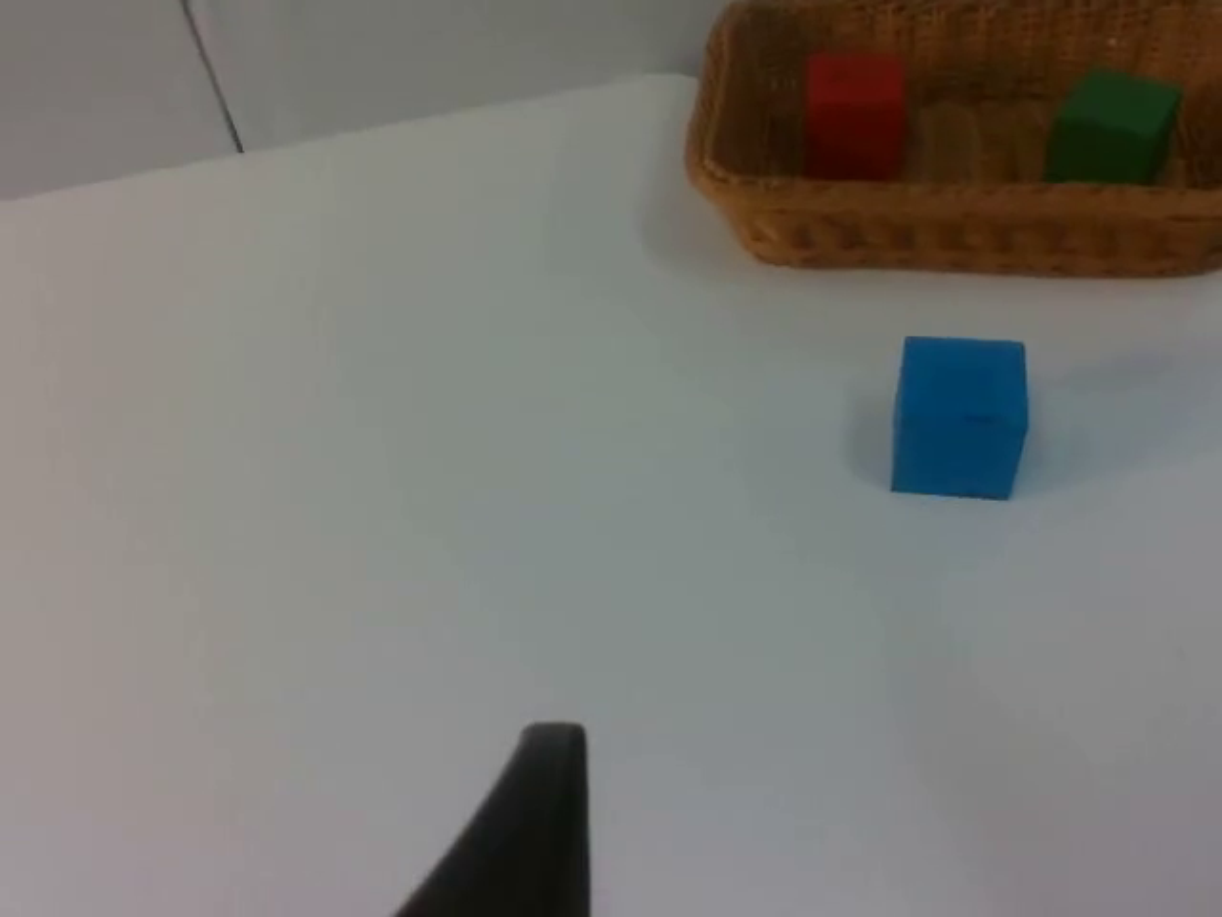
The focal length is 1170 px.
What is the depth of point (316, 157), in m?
0.711
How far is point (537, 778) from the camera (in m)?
0.100
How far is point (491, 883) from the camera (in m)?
0.084
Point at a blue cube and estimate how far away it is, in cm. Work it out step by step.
Position in the image: (961, 402)
Endpoints: (955, 496), (967, 340)
Span in pixels = sqrt((967 - 955)**2 + (496 - 340)**2) = 156 px
True span ~ 6.6 cm
Distance = focal length * true span / span in pixels = 1170 * 6.6 / 156 = 49.5 cm
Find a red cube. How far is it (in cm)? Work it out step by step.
Position in the image: (854, 90)
Endpoints: (806, 117), (905, 117)
Span in pixels = 905 - 806 = 99 px
True span ~ 5.0 cm
Distance = focal length * true span / span in pixels = 1170 * 5.0 / 99 = 59.1 cm
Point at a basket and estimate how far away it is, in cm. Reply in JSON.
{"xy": [995, 65], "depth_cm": 66.6}
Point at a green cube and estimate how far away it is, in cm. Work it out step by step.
Position in the image: (1114, 125)
Endpoints: (1056, 119), (1167, 147)
Span in pixels = sqrt((1167 - 1056)**2 + (147 - 119)**2) = 114 px
True span ~ 5.4 cm
Distance = focal length * true span / span in pixels = 1170 * 5.4 / 114 = 55.4 cm
